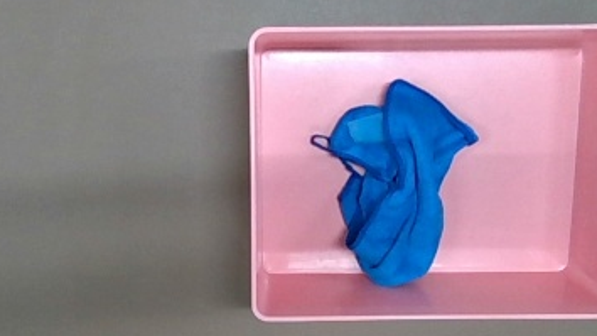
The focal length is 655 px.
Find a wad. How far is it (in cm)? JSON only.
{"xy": [395, 203], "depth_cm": 60.0}
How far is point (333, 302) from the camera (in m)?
0.587
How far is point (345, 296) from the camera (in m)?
0.600
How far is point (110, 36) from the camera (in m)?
0.606
